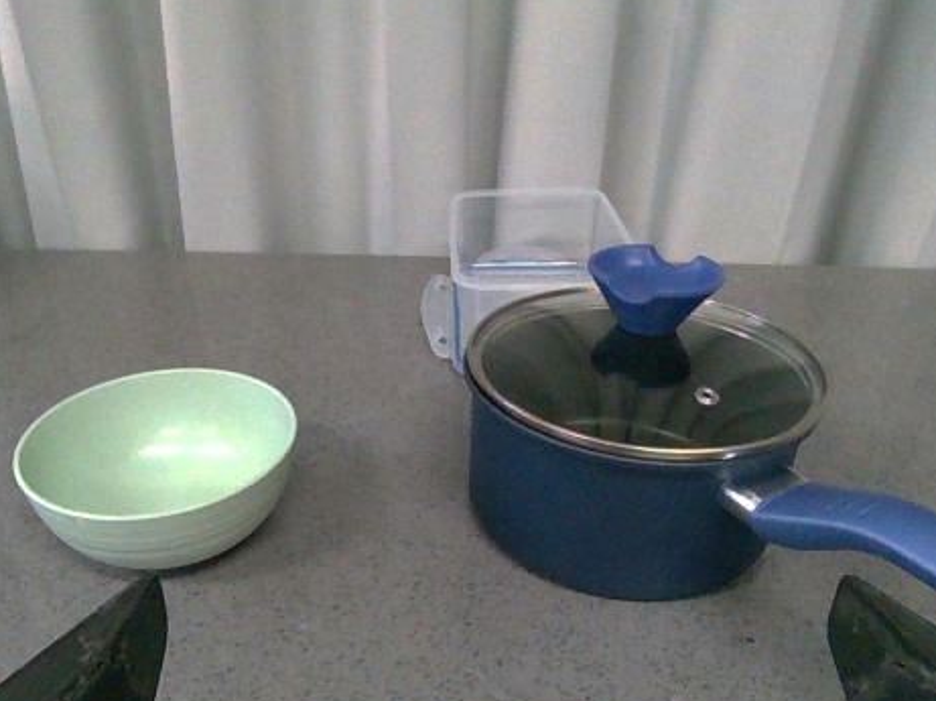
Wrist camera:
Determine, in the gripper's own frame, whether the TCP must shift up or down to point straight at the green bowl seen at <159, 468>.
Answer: down
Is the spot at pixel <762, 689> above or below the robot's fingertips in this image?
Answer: below
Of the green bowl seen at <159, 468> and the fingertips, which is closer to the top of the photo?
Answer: the green bowl seen at <159, 468>
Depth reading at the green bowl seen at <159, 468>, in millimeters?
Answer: approx. 452 millimetres
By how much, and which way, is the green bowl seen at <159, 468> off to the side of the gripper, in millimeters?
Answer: left: 152 millimetres
